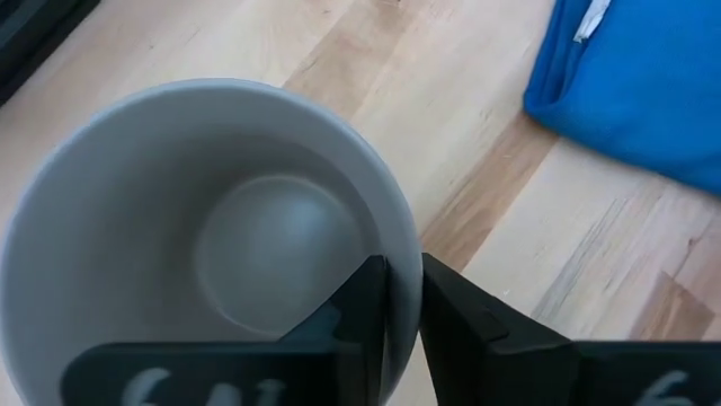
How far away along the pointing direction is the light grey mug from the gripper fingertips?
6.3 cm
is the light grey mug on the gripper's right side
nope
